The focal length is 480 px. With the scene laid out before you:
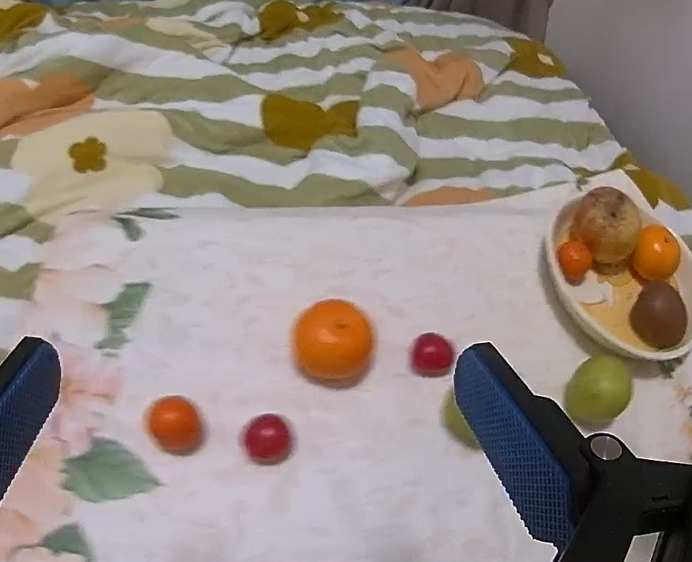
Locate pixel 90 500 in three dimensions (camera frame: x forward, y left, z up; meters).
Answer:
(0.263, 0.159, -0.153)

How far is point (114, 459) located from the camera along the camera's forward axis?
11.20 inches

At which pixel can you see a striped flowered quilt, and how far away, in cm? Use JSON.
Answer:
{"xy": [184, 119], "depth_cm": 74.1}

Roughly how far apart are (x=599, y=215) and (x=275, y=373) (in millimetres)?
318

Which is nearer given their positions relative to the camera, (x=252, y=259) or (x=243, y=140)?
(x=252, y=259)

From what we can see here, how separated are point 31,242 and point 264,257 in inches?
17.19

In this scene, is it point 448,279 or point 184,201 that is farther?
point 184,201

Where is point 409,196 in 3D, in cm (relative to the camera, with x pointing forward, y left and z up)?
(73.4, -9.9, 12.8)

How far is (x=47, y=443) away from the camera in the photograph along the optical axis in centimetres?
27.9

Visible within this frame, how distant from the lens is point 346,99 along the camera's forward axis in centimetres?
86.3

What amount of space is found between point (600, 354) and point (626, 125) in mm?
944

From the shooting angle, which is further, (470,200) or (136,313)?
(470,200)

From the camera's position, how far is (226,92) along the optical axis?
0.798m

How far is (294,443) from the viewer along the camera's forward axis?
31.4 cm

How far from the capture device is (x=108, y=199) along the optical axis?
0.661 meters

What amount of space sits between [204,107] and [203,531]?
0.708 meters

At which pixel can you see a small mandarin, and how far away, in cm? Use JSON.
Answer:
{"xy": [174, 423], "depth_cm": 28.0}

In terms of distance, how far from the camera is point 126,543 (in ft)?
0.827

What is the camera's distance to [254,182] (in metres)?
0.718
